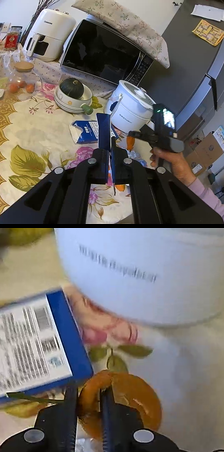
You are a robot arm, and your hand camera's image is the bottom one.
Is the floral tablecloth near <215, 369> set back farther from the camera than the point at <213, 440>? Yes or no?
=> Yes
I want to know how far the point at <11, 236> is from the floral tablecloth near <215, 369>. Round it. Use a full sentence.
=> As the crow flies, the point at <11, 236> to the floral tablecloth near <215, 369> is 29 centimeters.
Which one is closer up, the point at <174, 303> or the point at <73, 399>? Use a full sentence.
=> Comparing how far the point at <174, 303> and the point at <73, 399> are from the camera, the nearer is the point at <73, 399>.
Do you think the point at <11, 236> or the point at <135, 337> is closer to the camera? Use a full sentence.
=> Depth-wise, of the point at <11, 236> and the point at <135, 337>, the nearer is the point at <135, 337>.
Distance of the point at <215, 425> from the lens? Round it. Use a full sentence.
=> The point at <215, 425> lies at roughly 20 centimeters from the camera.
